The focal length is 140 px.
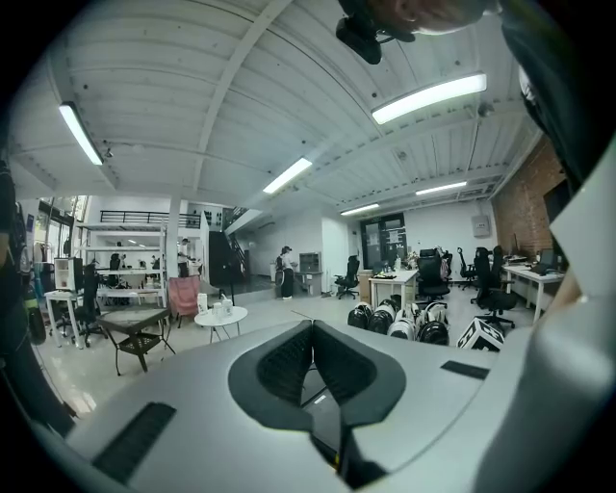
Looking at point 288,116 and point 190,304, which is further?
point 190,304

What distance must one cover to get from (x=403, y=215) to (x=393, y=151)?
298.2 centimetres

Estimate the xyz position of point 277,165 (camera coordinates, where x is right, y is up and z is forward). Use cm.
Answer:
(-61.2, 153.7, 244.9)

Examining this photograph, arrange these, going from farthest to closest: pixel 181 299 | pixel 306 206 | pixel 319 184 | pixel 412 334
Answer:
pixel 306 206 > pixel 319 184 > pixel 181 299 > pixel 412 334

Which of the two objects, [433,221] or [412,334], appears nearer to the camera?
[412,334]

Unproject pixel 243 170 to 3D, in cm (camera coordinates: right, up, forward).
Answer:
(-132.3, 151.3, 250.9)

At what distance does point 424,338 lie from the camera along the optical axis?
1173mm

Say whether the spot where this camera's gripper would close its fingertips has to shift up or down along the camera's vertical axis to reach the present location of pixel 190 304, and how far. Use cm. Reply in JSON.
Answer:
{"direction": "down", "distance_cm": 102.1}

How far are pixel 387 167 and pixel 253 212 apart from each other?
4.128m

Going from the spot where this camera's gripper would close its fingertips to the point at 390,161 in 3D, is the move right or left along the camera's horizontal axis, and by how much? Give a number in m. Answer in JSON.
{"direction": "right", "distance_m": 1.510}

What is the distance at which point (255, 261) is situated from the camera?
6.339 metres

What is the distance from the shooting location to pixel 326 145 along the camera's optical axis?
2.021m

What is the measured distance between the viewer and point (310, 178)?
2.828 meters

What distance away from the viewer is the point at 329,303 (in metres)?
3.385

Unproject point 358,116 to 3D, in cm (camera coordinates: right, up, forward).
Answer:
(60.5, 167.4, 144.0)

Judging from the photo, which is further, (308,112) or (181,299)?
(181,299)

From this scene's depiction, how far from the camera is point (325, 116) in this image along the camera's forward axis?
4.765 ft

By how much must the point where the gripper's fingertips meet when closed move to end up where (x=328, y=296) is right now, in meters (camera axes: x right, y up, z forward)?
(0.503, -1.321, 3.956)

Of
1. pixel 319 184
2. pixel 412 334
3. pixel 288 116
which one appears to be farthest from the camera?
pixel 319 184

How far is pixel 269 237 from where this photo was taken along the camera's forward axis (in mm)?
5671

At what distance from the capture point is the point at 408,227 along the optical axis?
14.455ft

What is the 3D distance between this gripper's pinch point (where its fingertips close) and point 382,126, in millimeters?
2480

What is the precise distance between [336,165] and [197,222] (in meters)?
7.804

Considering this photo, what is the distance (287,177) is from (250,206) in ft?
6.956

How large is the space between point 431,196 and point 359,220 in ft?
8.292

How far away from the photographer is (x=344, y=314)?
2.715 metres

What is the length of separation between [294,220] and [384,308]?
3885 mm
